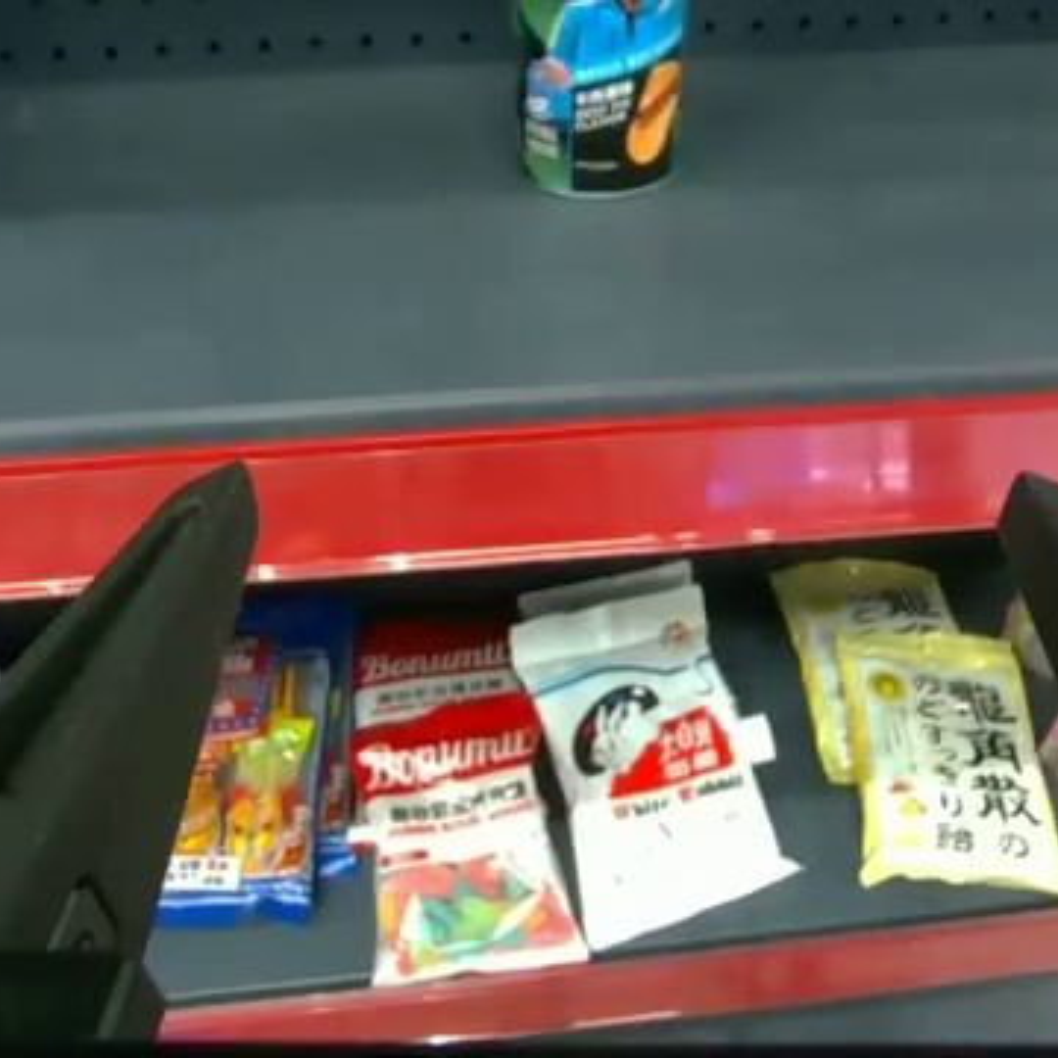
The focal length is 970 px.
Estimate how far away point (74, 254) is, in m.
0.348
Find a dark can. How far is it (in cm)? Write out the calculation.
Pixel: (601, 86)
Opposite edges: (518, 98), (680, 98)
Apparent span = 680 - 518 = 162 px
Actual span: about 6.1 cm
Depth = focal length * actual span / apparent span = 970 * 6.1 / 162 = 36.5 cm
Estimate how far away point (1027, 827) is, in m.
0.619
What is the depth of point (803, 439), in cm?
27.8
